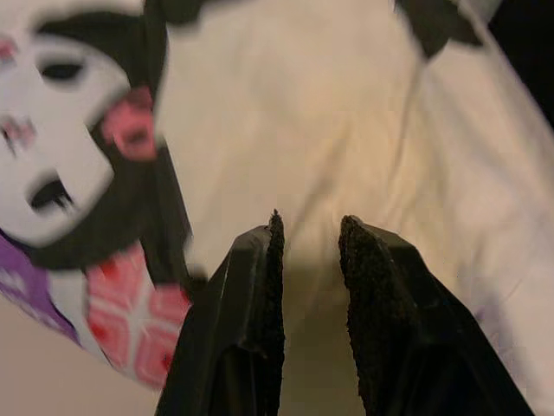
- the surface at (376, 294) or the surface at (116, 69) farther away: surface at (116, 69)
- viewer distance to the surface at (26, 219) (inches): 6.1
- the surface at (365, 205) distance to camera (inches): 4.9
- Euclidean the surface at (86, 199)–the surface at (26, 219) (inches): 1.2
